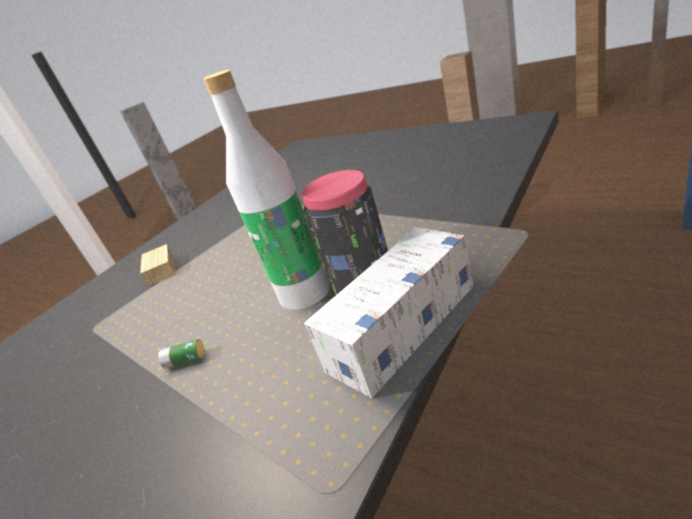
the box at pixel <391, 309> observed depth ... 432 mm.
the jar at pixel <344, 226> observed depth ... 511 mm.
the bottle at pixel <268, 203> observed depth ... 523 mm.
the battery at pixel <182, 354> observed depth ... 553 mm.
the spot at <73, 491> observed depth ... 444 mm.
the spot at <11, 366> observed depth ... 689 mm.
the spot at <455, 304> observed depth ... 516 mm.
